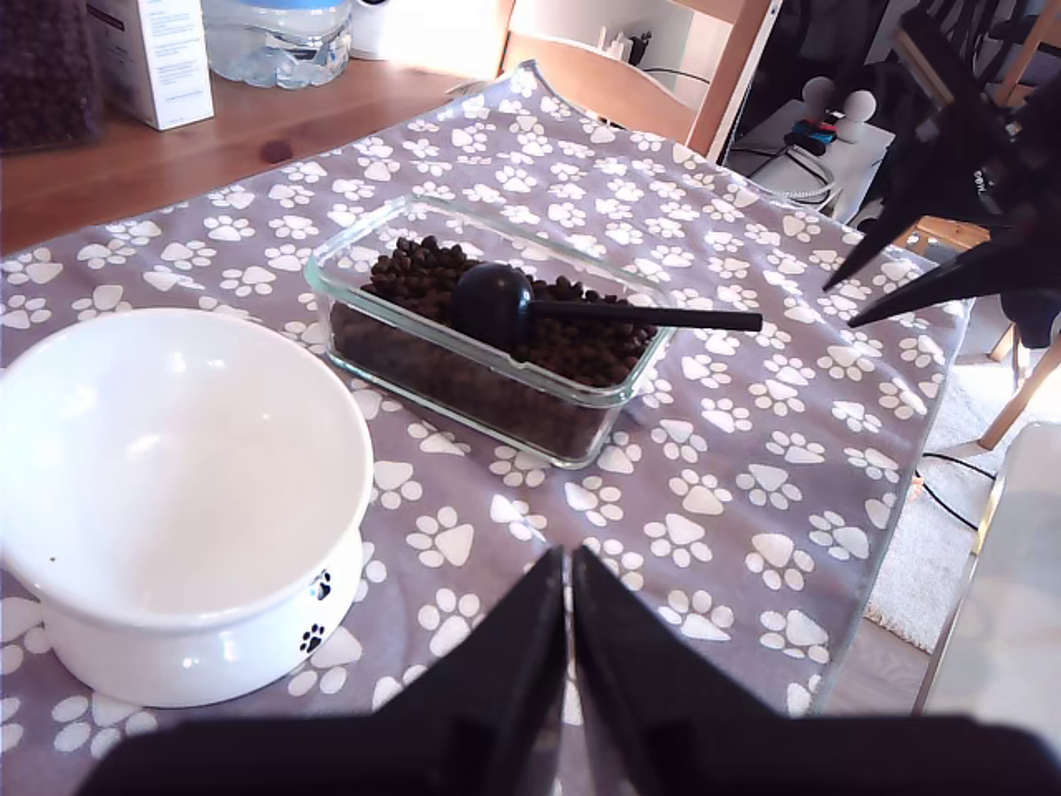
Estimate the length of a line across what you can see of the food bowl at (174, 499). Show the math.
Real span: about 15.1 cm
Edge pixels: (186, 309), (186, 707)
Span in pixels = 707 - 309 = 398 px
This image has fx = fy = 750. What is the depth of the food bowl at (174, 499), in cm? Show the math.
Depth = focal length * real span / span in pixels = 750 * 15.1 / 398 = 28.5 cm
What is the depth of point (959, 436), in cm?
164.0
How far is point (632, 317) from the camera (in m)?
0.391
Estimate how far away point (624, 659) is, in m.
0.091
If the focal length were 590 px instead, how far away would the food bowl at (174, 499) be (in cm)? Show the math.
Depth = focal length * real span / span in pixels = 590 * 15.1 / 398 = 22.4 cm
